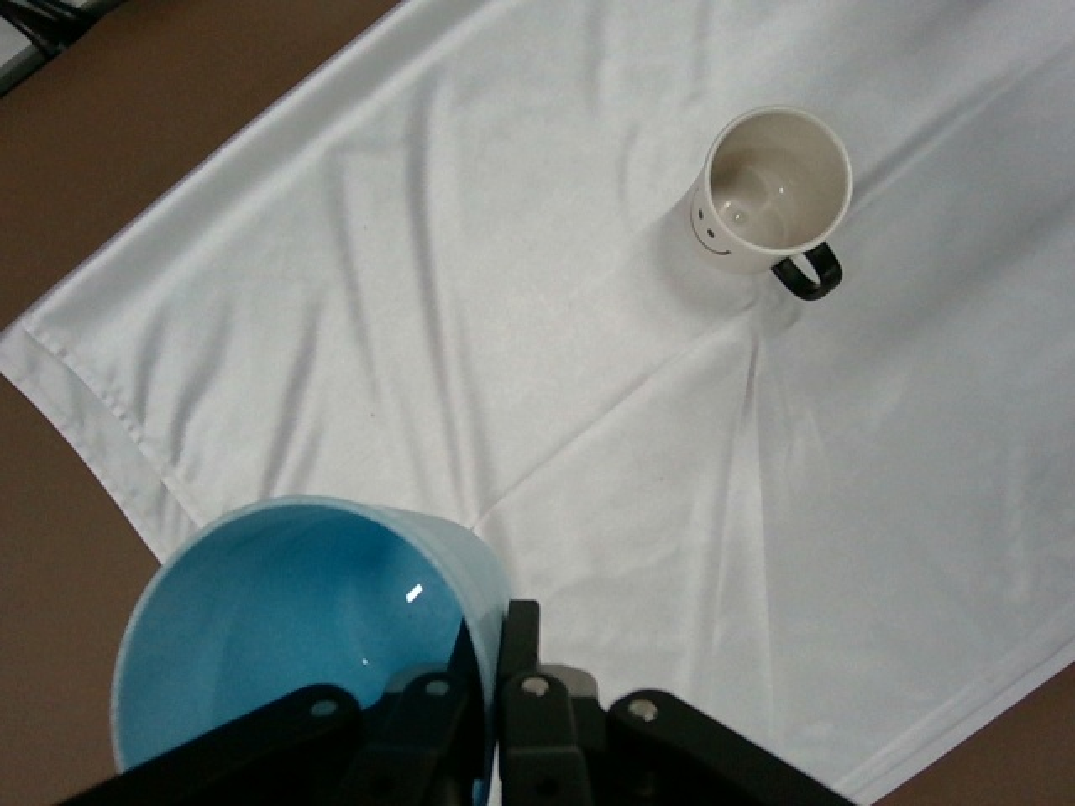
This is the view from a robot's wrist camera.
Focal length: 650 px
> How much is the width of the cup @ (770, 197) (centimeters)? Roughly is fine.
10 centimeters wide.
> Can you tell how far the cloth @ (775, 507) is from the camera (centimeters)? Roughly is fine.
It's about 50 centimeters away.
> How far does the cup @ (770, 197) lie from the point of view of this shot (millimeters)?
Roughly 486 millimeters.
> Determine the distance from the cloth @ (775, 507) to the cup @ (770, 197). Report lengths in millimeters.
Around 235 millimeters, point to point.
